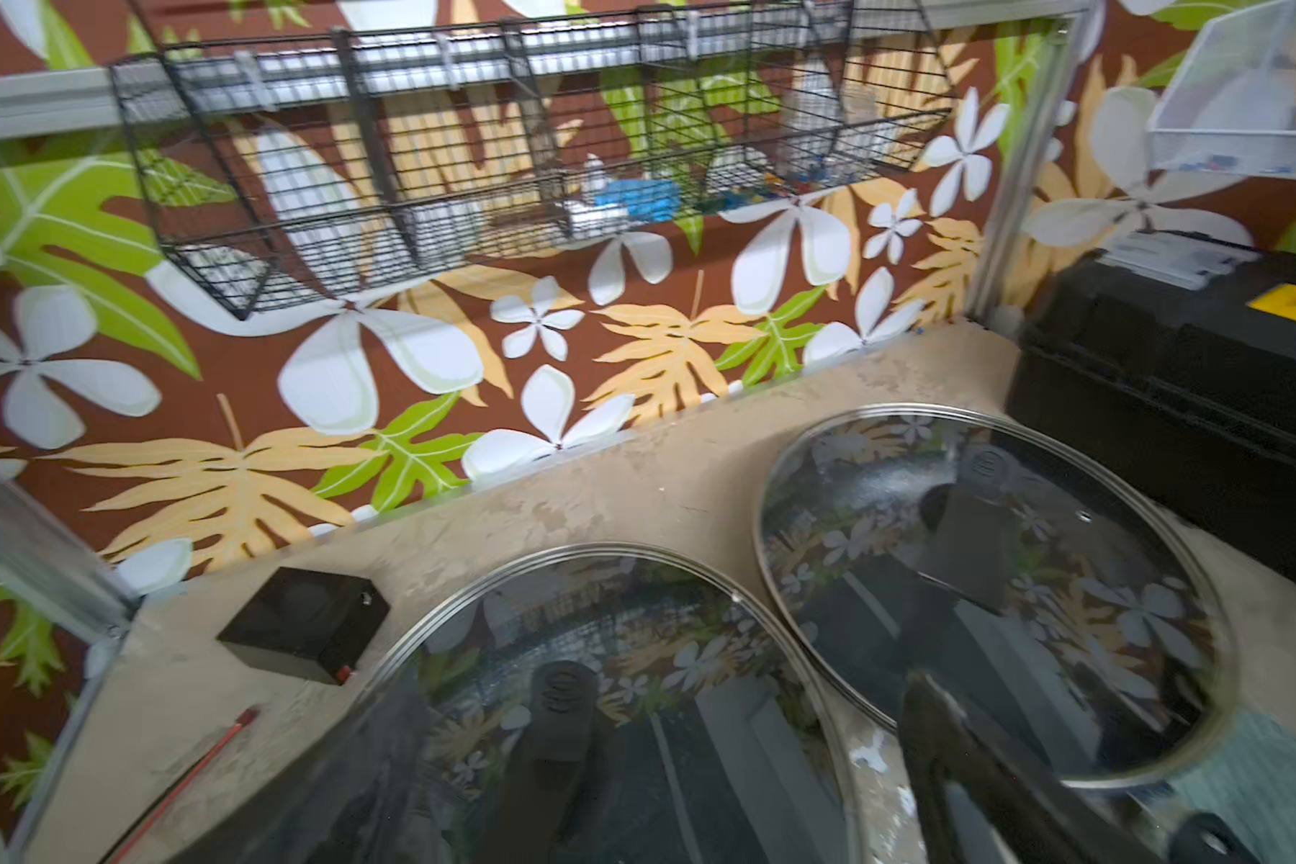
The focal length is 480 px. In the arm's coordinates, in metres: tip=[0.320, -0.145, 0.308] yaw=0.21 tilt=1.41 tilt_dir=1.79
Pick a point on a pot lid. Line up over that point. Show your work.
Pot lid: at (957, 553)
Spot straight below the gripper: below the image
Offset right in the image ~ 0.147 m
Offset up in the image ~ 0.121 m
Image right, in the arm's axes = (cos(yaw), sin(yaw)) = (cos(0.21), sin(0.21)) = (0.978, 0.208)
Image up, in the arm's axes = (-sin(yaw), cos(yaw)) = (-0.208, 0.978)
Move = offset right * image right + offset up * image up = 0.147 * (0.978, 0.208) + 0.121 * (-0.208, 0.978) = (0.119, 0.149) m
New position = tip + move = (0.320, -0.145) + (0.119, 0.149) = (0.439, 0.004) m
Length of the move = sqrt(0.119**2 + 0.149**2) = 0.191 m
Lined up before moving (within 0.02 m)? 0.191 >= 0.02, so no
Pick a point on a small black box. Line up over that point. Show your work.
Small black box: at (304, 628)
Spot straight below the gripper: below the image
Offset right in the image ~ -0.311 m
Offset up in the image ~ 0.184 m
Image right, in the arm's axes = (cos(yaw), sin(yaw)) = (cos(0.21), sin(0.21)) = (0.978, 0.208)
Image up, in the arm's axes = (-sin(yaw), cos(yaw)) = (-0.208, 0.978)
Move = offset right * image right + offset up * image up = -0.311 * (0.978, 0.208) + 0.184 * (-0.208, 0.978) = (-0.342, 0.115) m
New position = tip + move = (0.320, -0.145) + (-0.342, 0.115) = (-0.022, -0.030) m
Length of the move = sqrt((-0.342)**2 + 0.115**2) = 0.361 m
Lined up before moving (within 0.02 m)? 0.361 >= 0.02, so no
